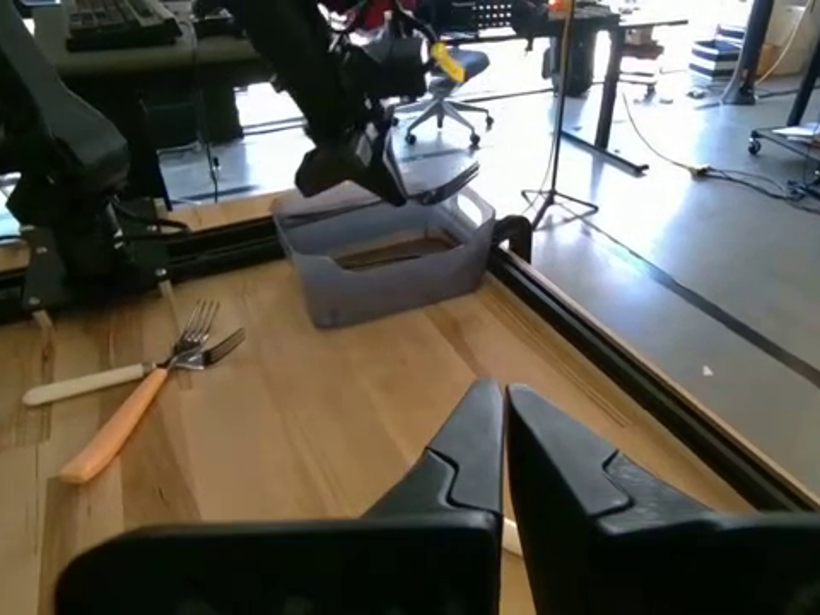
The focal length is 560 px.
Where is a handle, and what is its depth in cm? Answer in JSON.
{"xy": [96, 455], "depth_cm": 37.8}
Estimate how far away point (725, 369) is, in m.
1.759
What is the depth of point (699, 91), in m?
4.444
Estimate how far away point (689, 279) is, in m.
2.202
